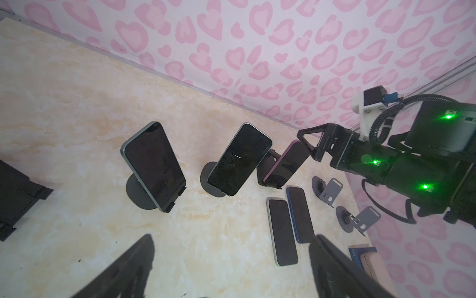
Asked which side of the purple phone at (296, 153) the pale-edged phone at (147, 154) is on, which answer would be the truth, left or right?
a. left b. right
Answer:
a
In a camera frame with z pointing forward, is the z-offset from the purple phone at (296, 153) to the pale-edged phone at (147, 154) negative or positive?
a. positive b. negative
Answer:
b
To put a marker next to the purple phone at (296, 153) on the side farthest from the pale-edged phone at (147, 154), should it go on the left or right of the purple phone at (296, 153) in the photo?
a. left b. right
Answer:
b
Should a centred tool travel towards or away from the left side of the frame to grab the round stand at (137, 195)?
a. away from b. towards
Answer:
b
